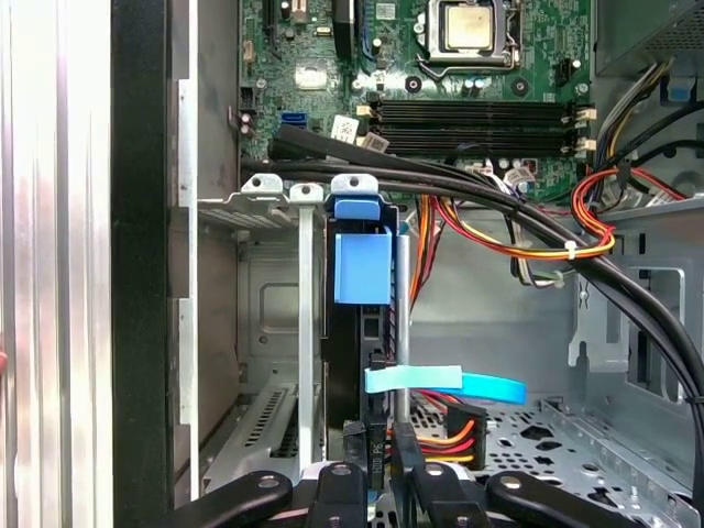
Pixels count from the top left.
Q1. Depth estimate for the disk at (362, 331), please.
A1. 0.167 meters

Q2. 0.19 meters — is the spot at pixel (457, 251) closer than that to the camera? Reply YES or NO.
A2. NO

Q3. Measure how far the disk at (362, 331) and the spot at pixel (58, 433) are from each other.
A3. 0.288 meters

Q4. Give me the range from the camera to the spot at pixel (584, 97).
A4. 0.302 meters

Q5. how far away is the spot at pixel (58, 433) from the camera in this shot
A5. 0.320 meters

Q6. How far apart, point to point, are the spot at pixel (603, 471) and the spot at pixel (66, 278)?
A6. 0.366 meters

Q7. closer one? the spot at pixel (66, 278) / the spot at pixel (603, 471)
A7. the spot at pixel (603, 471)

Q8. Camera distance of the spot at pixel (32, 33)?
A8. 0.312 meters

